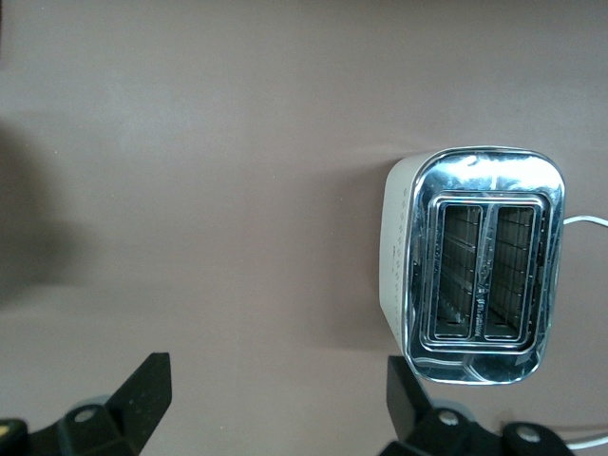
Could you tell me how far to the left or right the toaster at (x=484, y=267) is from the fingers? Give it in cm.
Right by 19.5 cm.
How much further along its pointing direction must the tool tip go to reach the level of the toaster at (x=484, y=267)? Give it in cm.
21.0 cm.
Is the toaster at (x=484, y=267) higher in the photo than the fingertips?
Yes.
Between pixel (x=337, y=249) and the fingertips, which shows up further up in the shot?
Pixel (x=337, y=249).
